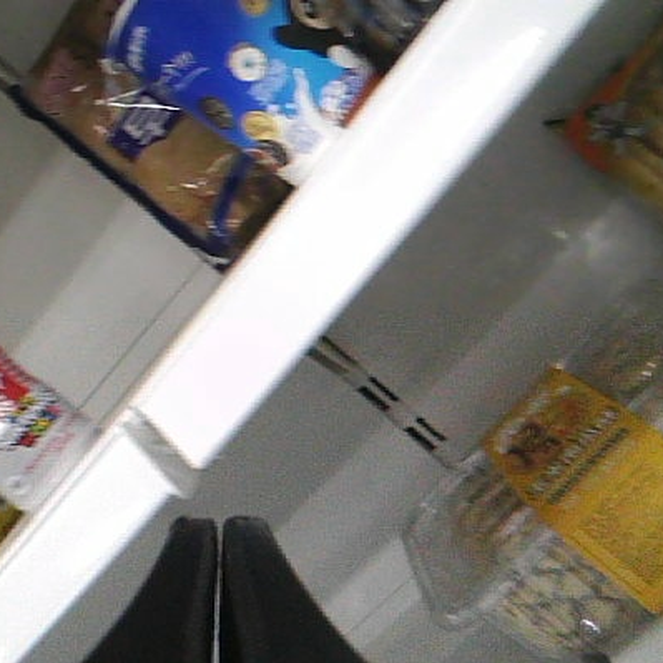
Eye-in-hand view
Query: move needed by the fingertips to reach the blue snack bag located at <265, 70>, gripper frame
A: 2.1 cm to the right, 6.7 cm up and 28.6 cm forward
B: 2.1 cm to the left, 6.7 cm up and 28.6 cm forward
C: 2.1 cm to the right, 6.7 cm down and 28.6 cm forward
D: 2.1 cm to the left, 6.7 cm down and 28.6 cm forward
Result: A
